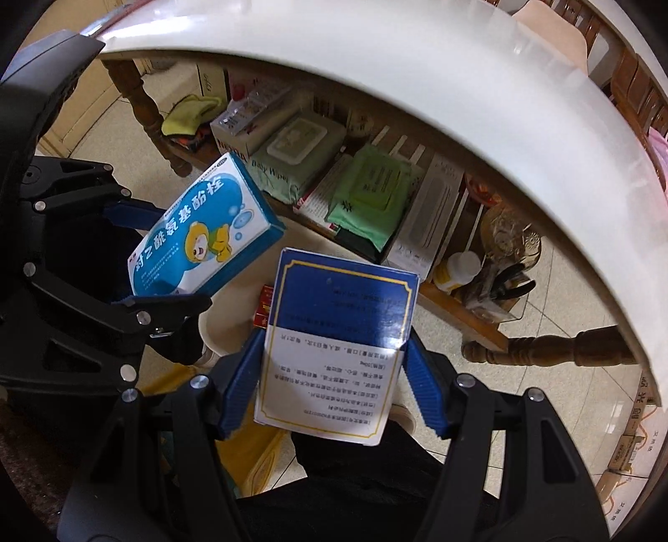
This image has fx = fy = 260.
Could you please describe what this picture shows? Black robotic or hand-held grippers with blue pads hold up two blue-and-white boxes beside a white-topped table, with assorted packages and containers on a wooden shelf underneath.
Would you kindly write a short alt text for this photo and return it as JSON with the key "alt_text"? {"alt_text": "Black grippers holding two blue-and-white boxes near a white table with a cluttered wooden shelf below"}
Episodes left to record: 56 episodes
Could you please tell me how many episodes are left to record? 56 episodes
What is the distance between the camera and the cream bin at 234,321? 17.0 inches.
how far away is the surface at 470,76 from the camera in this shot 2.7 inches.
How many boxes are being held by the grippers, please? Two boxes
